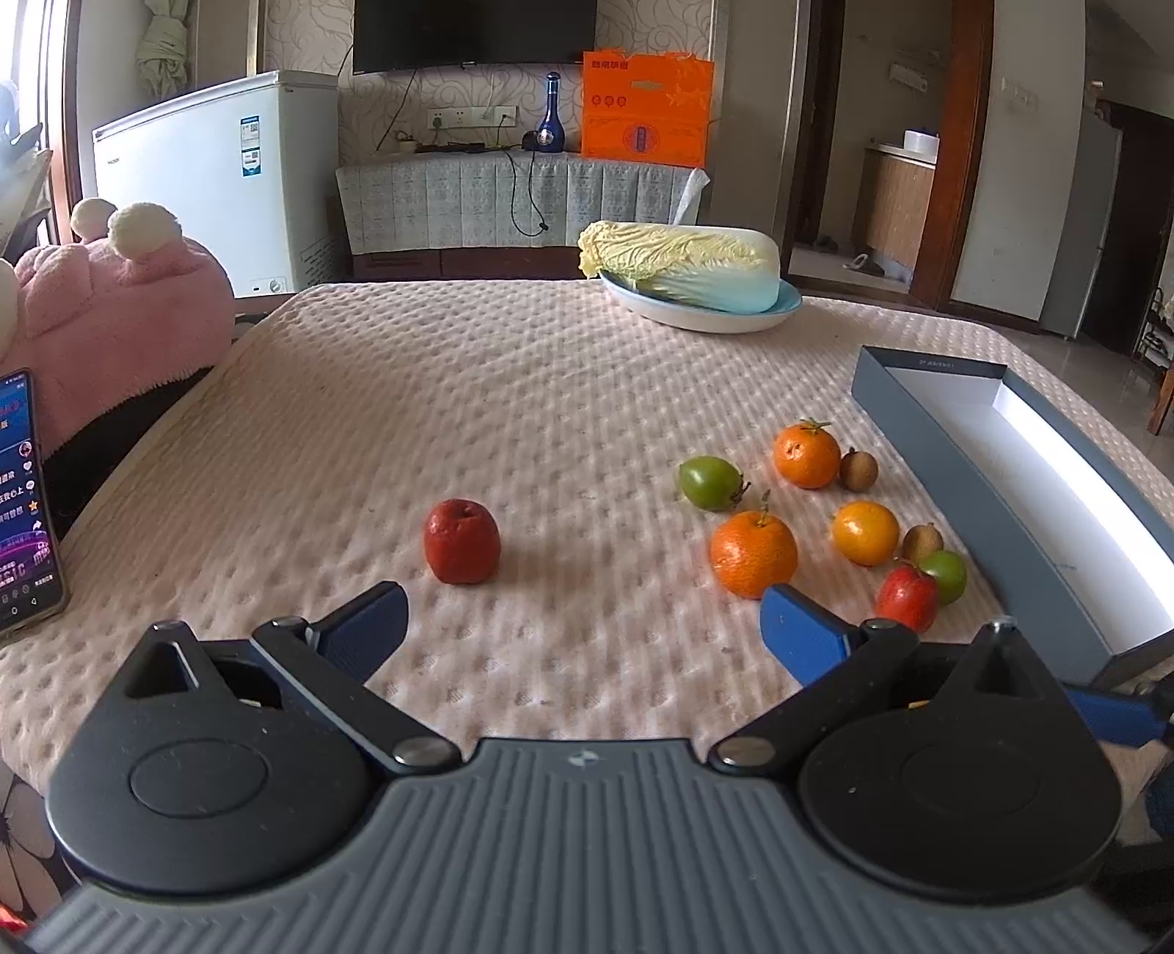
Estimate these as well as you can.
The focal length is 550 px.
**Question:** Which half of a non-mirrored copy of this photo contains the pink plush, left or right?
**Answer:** left

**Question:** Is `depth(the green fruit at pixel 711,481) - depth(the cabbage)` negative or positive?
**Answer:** negative

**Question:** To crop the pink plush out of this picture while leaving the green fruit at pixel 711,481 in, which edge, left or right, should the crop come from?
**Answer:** left

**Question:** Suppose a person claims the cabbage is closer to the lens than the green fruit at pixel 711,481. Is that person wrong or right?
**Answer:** wrong

